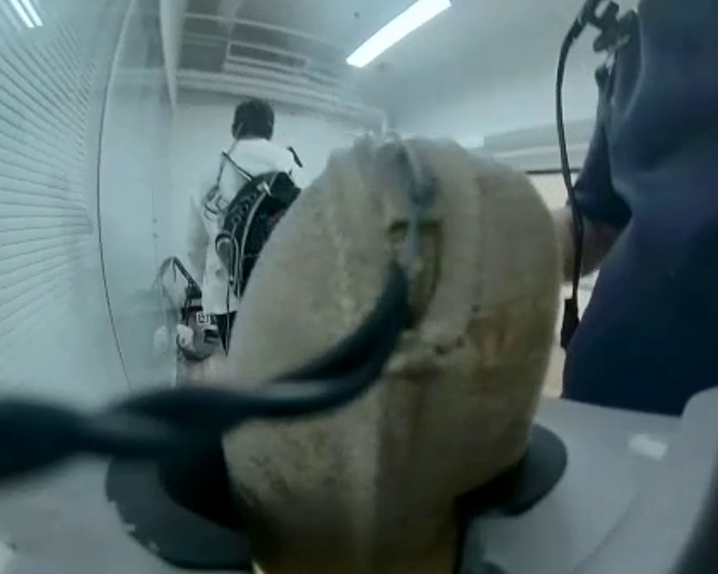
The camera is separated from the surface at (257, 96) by 239 centimetres.
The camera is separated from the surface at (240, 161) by 76 centimetres.
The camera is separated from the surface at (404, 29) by 160 centimetres.
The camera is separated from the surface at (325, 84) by 283 centimetres.
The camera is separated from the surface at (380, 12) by 171 centimetres.
